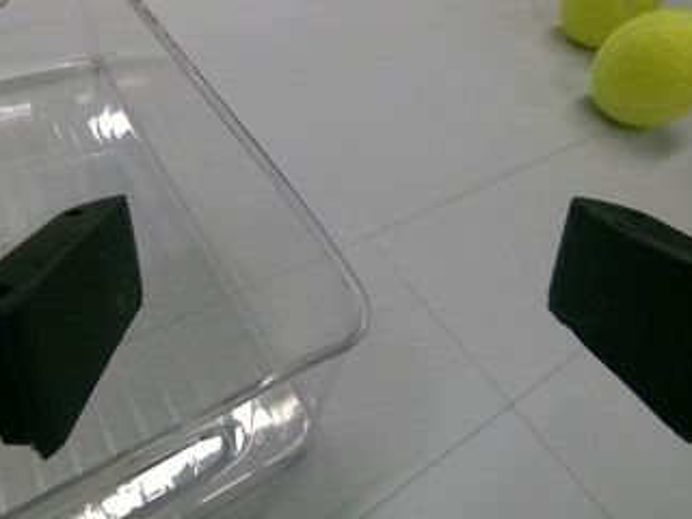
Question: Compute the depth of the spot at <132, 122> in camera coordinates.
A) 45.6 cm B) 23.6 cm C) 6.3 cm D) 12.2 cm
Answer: B

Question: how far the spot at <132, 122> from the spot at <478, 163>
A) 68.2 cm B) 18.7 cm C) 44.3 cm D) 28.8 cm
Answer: B

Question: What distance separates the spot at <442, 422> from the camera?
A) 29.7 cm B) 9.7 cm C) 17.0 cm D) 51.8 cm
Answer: C

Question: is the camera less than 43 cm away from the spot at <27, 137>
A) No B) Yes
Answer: B

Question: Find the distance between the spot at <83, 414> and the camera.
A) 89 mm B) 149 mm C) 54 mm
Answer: B

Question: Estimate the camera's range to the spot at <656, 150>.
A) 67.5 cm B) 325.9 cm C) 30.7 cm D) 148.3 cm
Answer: C

